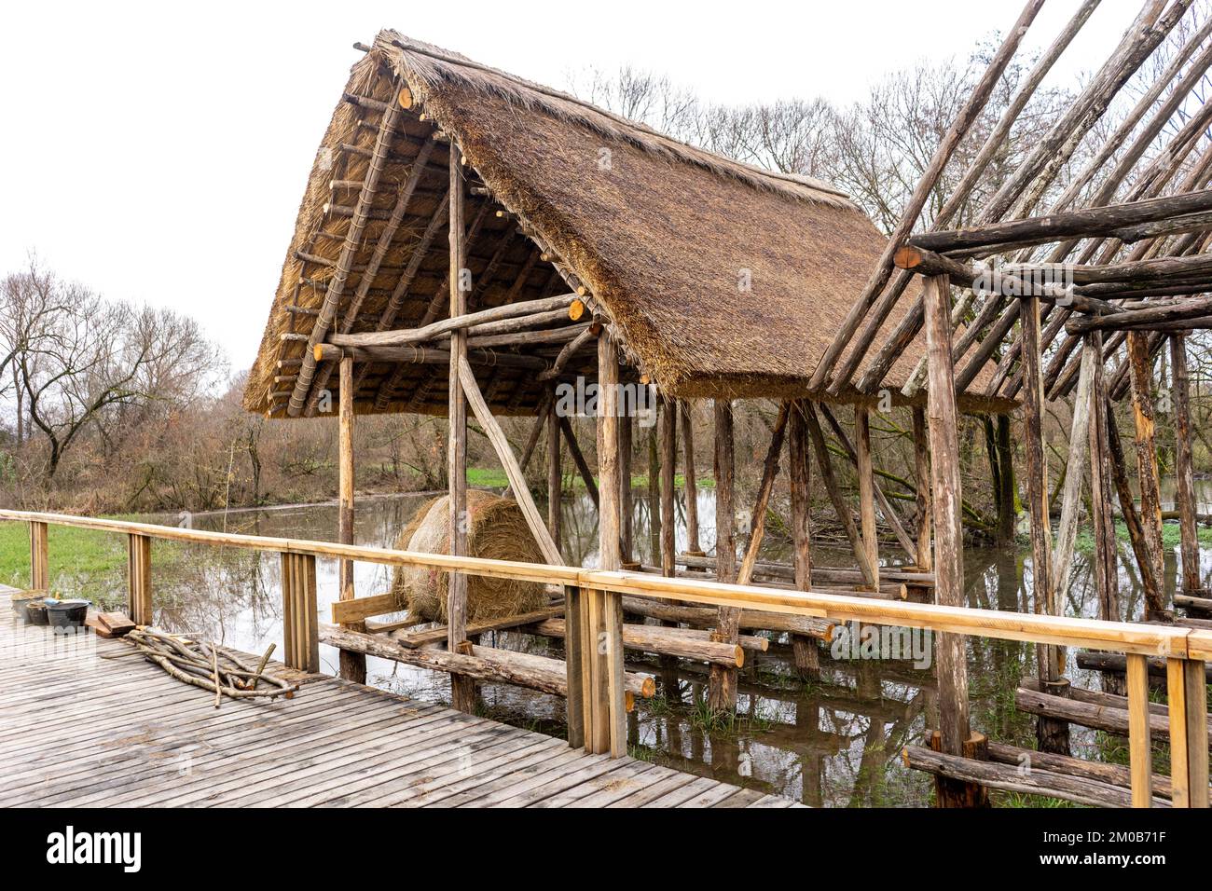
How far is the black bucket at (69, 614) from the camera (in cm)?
765.8
